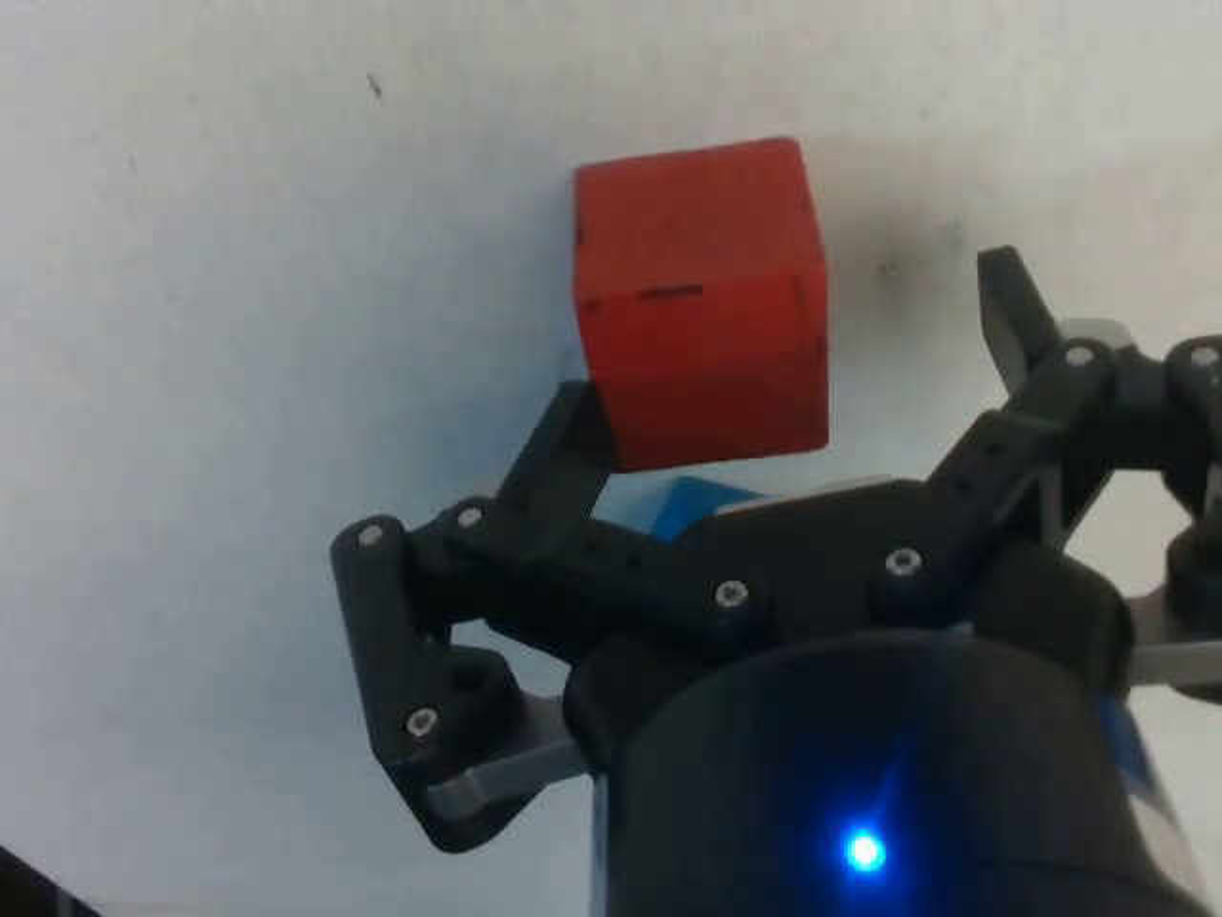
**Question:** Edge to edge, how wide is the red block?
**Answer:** Around 4.6 cm

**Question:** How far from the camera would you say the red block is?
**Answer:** Around 21.3 cm

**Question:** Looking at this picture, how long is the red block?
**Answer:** Around 6.7 cm

